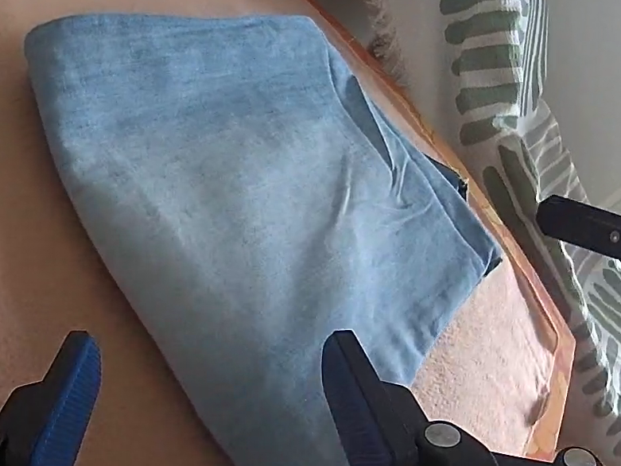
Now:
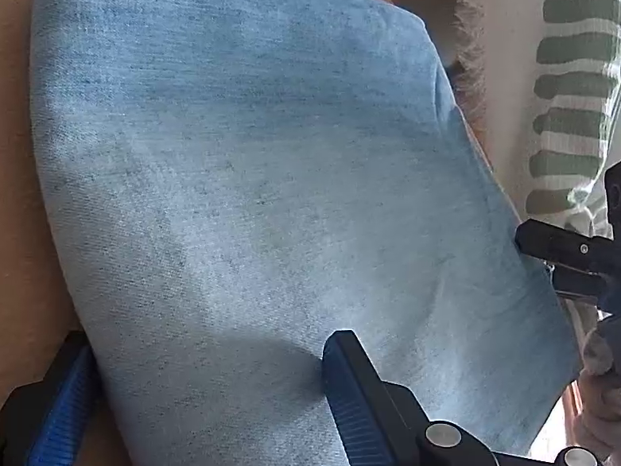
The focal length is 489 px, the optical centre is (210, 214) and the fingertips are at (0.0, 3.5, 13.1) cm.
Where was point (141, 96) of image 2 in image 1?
[115, 127]
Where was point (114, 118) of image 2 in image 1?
[102, 145]
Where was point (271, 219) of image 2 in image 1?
[209, 183]
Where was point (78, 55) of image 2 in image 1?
[71, 112]
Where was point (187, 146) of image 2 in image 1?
[149, 152]
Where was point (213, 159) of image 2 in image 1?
[167, 156]
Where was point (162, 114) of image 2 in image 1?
[130, 136]
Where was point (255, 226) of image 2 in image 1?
[200, 190]
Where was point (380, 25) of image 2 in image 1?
[271, 34]
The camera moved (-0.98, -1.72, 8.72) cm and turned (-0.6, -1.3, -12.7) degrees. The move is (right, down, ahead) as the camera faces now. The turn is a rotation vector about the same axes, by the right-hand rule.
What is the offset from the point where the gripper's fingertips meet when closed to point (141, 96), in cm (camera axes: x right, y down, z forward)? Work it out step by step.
Match in image 1: (115, 127)
Lens distortion: small
With the camera's turn undone = (115, 127) rotated by (0.6, 1.3, 12.7) degrees = (148, 105)
Disparity in y = 105 - 96 = 9 px, too small to triangulate
Depth ≈ 14.2 cm
Right of the camera = (x - centre x) × depth / focal length = (141 - 210) × 14.2 / 489 = -2.0 cm
Down from the camera = (y - centre y) × depth / focal length = (96 - 214) × 14.2 / 489 = -3.4 cm
Offset = (right, down, depth) - fingertips = (-2.0, -3.4, 14.2) - (0.0, 3.5, 13.1) = (-2.0, -6.9, 1.1) cm
Between the fingers? no
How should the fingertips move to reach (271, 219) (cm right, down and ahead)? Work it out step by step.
Match in image 1: (209, 183)
Lens distortion: small
With the camera's turn undone = (209, 183) rotated by (0.6, 1.3, 12.7) degrees = (227, 180)
Disparity in x = 227 - 271 = -44 px
Pixels from centre = 227 - 210 = 17 px
Depth = (focal length × move right - pixels from centre × move ahead) / disparity = (489 × (-0.98) - 17 × 8.72) / (-44) = (-479.22 - 148.24) / (-44) = -627.46 / (-44) = 14.3 cm
Right of the camera = (x - centre x) × depth / focal length = (271 - 210) × 14.3 / 489 = 1.8 cm
Down from the camera = (y - centre y) × depth / focal length = (219 - 214) × 14.3 / 489 = 0.1 cm
Offset = (right, down, depth) - fingertips = (1.8, 0.1, 14.3) - (0.0, 3.5, 13.1) = (1.8, -3.4, 1.2) cm
Between the fingers? no
